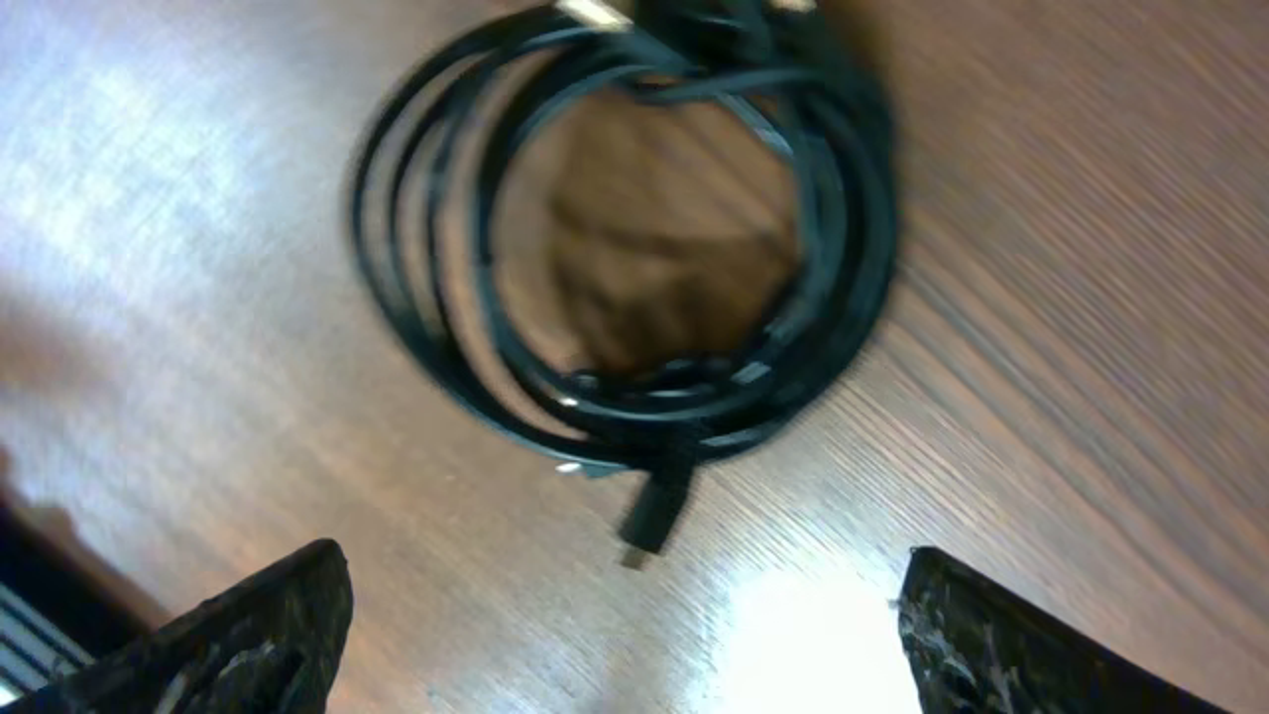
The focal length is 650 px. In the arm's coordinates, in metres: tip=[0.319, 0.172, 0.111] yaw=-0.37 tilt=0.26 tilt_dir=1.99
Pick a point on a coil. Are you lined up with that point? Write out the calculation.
Coil: pixel (655, 397)
Where the gripper would land: (690, 405)
Error right in the image ≈ -0.010 m
Error up in the image ≈ 0.000 m
Image right, in the arm's axes = (cos(yaw), sin(yaw)) = (cos(-0.37), sin(-0.37)) = (0.932, -0.362)
Image up, in the arm's axes = (-sin(yaw), cos(yaw)) = (0.362, 0.932)
Move = error right × image right + error up × image up = -0.010 × (0.932, -0.362) + 0.000 × (0.362, 0.932) = (-0.009, 0.004) m
Goal = tip + move = (0.319, 0.172) + (-0.009, 0.004) = (0.310, 0.176) m
Distance to move = √((-0.009)² + 0.004²) = 0.010 m
Lined up (within 0.02 m)? 0.010 < 0.02, so yes
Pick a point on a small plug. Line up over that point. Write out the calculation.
Small plug: pixel (651, 520)
Where the gripper would land: (690, 405)
Error right in the image ≈ -0.008 m
Error up in the image ≈ -0.029 m
Image right, in the arm's axes = (cos(yaw), sin(yaw)) = (cos(-0.37), sin(-0.37)) = (0.932, -0.362)
Image up, in the arm's axes = (-sin(yaw), cos(yaw)) = (0.362, 0.932)
Move = error right × image right + error up × image up = -0.008 × (0.932, -0.362) + (-0.029) × (0.362, 0.932) = (-0.018, -0.024) m
Goal = tip + move = (0.319, 0.172) + (-0.018, -0.024) = (0.301, 0.148) m
Distance to move = √((-0.018)² + (-0.024)²) = 0.030 m
Already lined up (within 0.02 m)? 0.030 ≥ 0.02, so no
